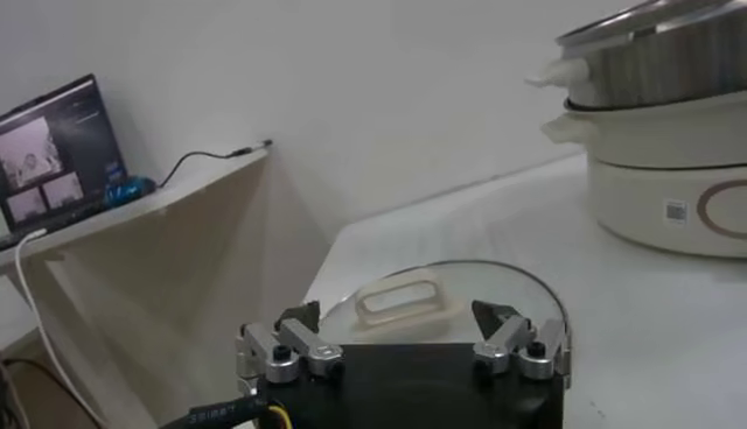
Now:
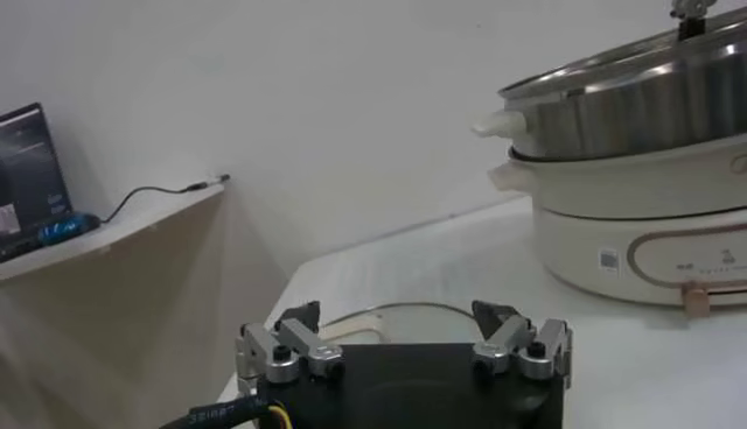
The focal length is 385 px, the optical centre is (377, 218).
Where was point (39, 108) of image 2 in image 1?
[92, 80]
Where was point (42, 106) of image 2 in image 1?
[95, 77]
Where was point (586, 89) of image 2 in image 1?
[657, 28]
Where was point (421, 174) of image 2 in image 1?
[464, 135]
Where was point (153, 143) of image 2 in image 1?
[198, 111]
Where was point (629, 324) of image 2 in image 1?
[695, 279]
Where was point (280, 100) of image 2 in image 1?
[321, 62]
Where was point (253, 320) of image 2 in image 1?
[298, 281]
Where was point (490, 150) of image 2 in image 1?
[537, 108]
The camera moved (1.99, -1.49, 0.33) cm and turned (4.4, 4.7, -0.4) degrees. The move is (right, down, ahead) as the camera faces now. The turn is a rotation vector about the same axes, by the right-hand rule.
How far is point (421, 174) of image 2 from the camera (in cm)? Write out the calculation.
Match in image 1: (464, 135)
Lens distortion: small
With the camera's turn undone = (464, 135) rotated by (-4.4, -4.7, 0.4) degrees = (431, 167)
Shift in x = 431 − 421 = 10 px
Pixels from centre = 431 − 377 = 54 px
Depth = (focal length × move right − pixels from centre × move ahead) / shift = (385 × 1.99 − 54 × 0.33) / 10 = (766.15 − 17.82) / 10 = 748.33 / 10 = 74.8 cm
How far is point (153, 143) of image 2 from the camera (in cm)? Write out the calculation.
Match in image 1: (198, 111)
Lens distortion: small
With the camera's turn undone = (198, 111) rotated by (-4.4, -4.7, 0.4) degrees = (162, 137)
Shift in x = 162 − 153 = 9 px, too small to triangulate
Depth by eye ≈ 77.4 cm
